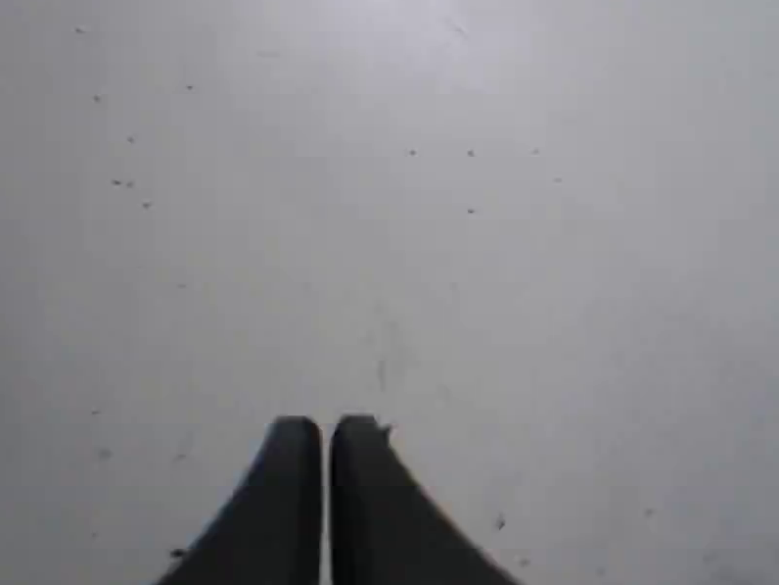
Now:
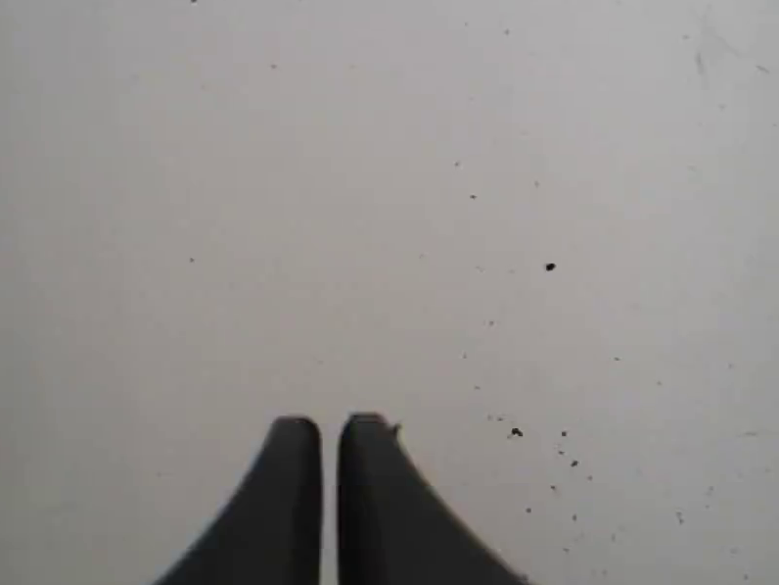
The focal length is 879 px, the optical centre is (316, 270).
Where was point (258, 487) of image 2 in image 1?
on the gripper
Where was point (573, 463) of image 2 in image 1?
out of view
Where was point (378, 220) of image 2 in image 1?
out of view
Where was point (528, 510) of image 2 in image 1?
out of view
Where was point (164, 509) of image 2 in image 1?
out of view
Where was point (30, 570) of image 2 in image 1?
out of view
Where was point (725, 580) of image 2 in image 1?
out of view
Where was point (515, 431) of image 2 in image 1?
out of view
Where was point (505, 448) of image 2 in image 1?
out of view
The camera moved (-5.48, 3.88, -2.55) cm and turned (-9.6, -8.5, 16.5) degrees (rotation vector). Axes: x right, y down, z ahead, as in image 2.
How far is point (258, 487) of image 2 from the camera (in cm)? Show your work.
Same point in image 1: it moves with the camera, so can't triangulate
Depth ≈ 9.5 cm
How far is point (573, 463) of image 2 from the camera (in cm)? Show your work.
Same point in image 1: out of view, so can't triangulate
Depth ≈ 26.9 cm
